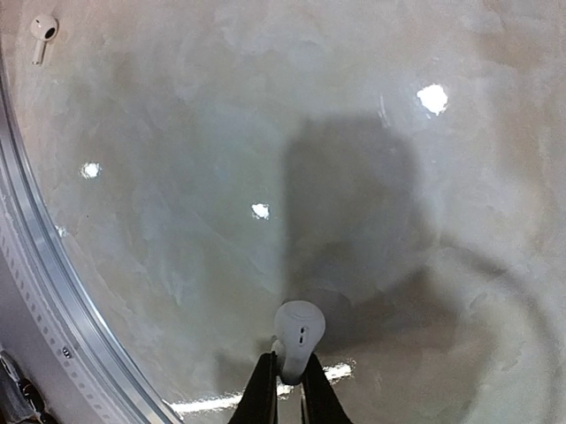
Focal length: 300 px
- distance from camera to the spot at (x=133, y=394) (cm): 15.4
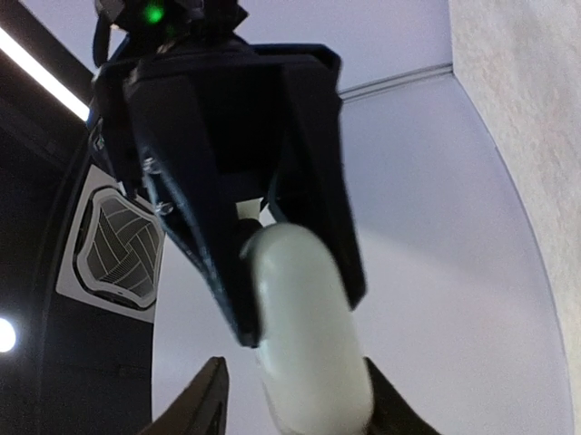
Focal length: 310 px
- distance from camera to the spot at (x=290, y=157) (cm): 11.8
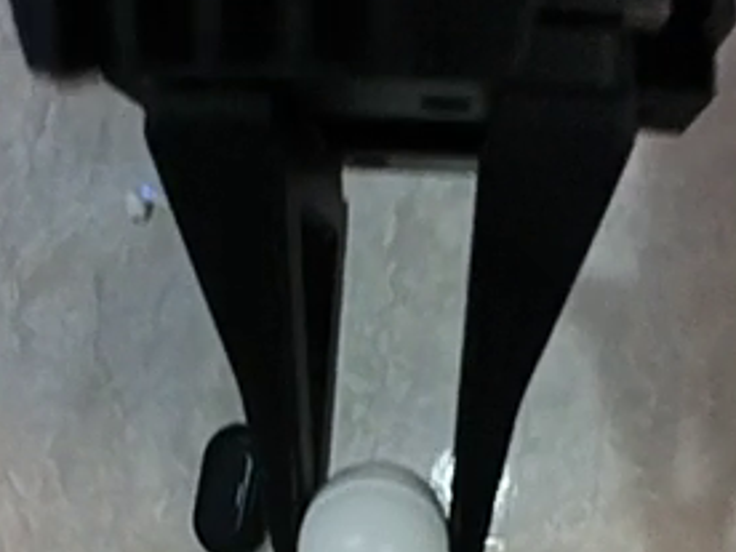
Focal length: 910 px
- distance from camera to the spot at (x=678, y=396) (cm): 39.3
